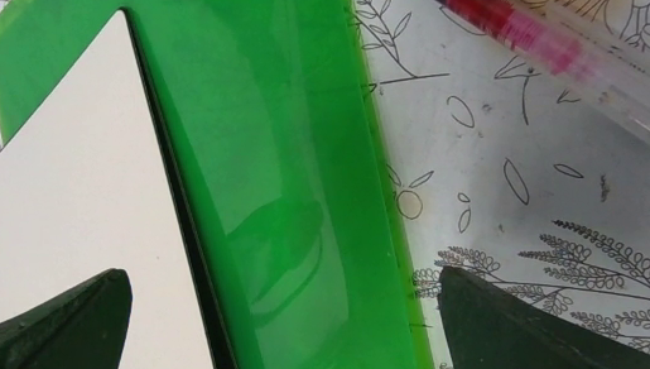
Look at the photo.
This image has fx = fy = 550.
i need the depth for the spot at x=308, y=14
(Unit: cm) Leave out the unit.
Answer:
18.5
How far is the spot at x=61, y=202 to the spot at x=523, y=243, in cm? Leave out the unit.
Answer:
26.5
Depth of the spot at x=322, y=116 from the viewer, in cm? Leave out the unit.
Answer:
18.9
